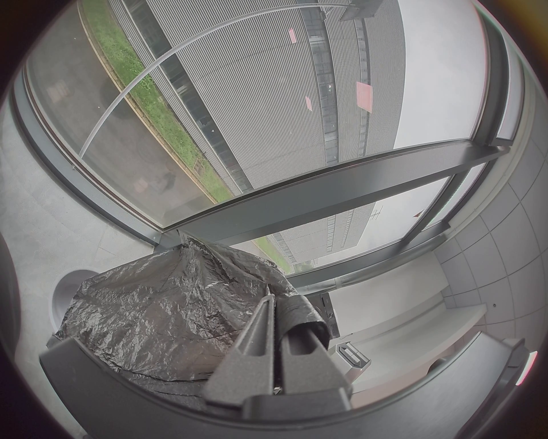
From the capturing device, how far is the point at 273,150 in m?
0.457

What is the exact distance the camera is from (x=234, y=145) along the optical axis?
420 mm

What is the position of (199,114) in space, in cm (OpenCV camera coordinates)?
(-20.2, -28.5, 32.0)

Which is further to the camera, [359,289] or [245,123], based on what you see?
[359,289]

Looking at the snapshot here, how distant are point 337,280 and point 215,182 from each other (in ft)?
6.517

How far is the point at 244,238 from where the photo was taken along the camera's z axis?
20.95 inches

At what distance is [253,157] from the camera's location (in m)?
0.465

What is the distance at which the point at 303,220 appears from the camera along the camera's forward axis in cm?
49.4

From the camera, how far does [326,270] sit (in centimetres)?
169.6

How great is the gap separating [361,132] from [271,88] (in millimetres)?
362

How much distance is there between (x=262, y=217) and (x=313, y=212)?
0.573ft

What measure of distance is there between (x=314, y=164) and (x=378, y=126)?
31.8 centimetres

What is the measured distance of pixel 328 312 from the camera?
156.3 cm

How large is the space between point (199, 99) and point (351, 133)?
0.498 metres

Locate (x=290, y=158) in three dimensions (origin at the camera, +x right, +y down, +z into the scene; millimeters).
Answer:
(56, -214, 489)

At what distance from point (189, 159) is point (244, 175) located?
0.650ft

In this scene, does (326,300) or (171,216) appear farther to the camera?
(326,300)

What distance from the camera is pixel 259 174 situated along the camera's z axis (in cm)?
52.8

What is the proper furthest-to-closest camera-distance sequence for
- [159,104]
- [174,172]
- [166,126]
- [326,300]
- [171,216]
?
[326,300] > [171,216] > [174,172] > [166,126] > [159,104]

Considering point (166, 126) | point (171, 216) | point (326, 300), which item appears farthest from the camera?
point (326, 300)

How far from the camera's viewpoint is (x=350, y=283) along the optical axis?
186.3 cm

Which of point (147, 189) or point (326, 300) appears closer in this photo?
point (147, 189)

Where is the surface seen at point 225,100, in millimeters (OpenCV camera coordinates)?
(-126, -310, 308)
